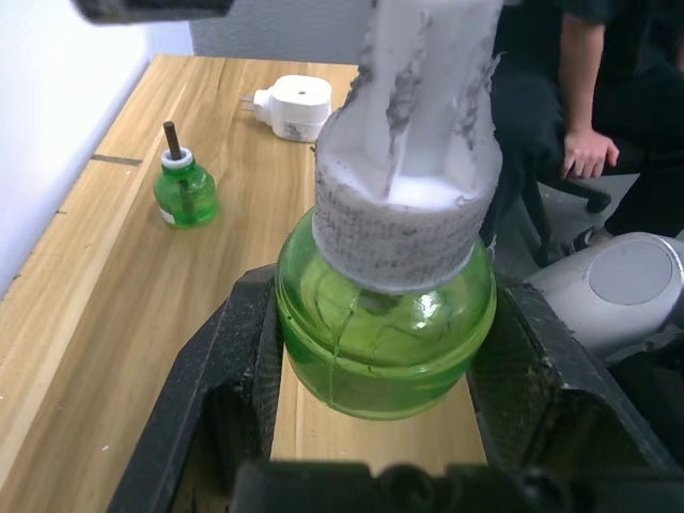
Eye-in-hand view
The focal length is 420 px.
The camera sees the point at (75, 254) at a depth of 28.5 cm.
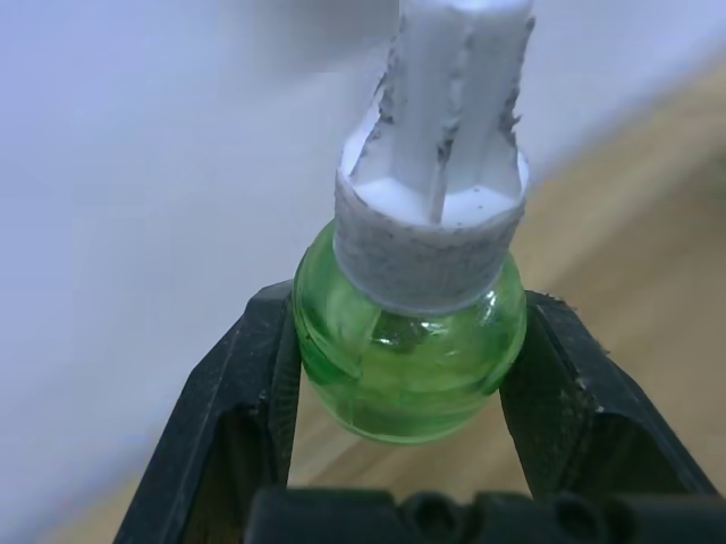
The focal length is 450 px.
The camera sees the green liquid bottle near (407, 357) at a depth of 6.8 cm.
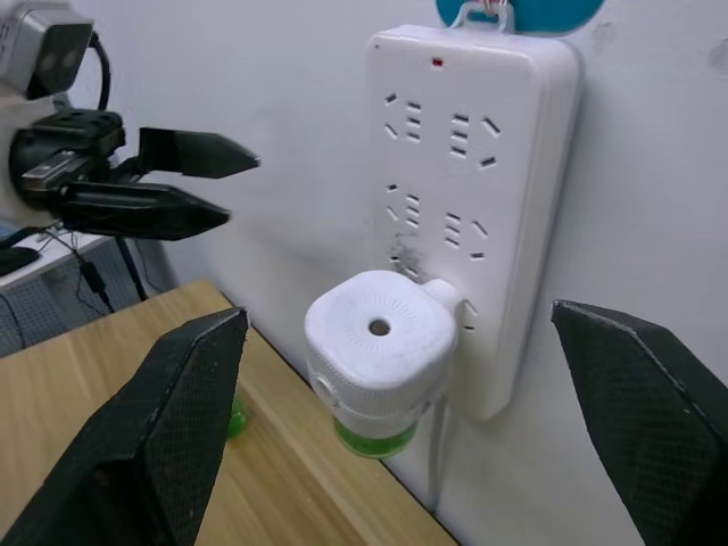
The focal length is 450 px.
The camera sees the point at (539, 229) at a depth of 15.7 cm.
